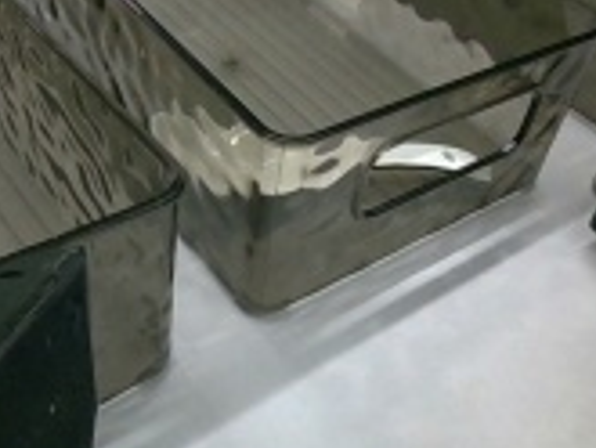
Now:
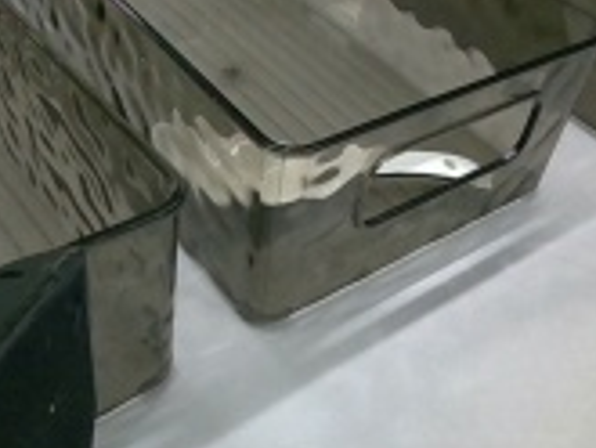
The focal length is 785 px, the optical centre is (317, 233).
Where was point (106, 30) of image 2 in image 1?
[105, 20]
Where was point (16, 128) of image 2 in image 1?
[15, 118]
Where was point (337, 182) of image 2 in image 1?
[337, 172]
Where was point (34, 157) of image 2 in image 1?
[33, 147]
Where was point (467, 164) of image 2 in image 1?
[466, 156]
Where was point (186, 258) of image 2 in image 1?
[184, 248]
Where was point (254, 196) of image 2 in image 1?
[253, 187]
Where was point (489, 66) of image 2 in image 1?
[488, 59]
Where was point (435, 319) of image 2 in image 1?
[433, 311]
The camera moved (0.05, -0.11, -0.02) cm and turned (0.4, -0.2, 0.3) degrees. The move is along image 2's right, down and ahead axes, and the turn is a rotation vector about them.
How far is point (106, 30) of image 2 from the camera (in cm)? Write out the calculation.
Match in image 1: (105, 20)
Lens distortion: small
Corrected for the turn = (105, 20) rotated by (-0.4, 0.2, -0.3) degrees = (107, 27)
Shift in y = 27 − 30 = -3 px, too small to triangulate
Depth ≈ 26.6 cm
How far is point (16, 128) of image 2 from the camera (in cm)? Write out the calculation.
Match in image 1: (15, 118)
Lens distortion: small
Corrected for the turn = (15, 118) rotated by (-0.4, 0.2, -0.3) degrees = (18, 125)
Shift in y = 125 − 128 = -3 px, too small to triangulate
Depth ≈ 27.8 cm
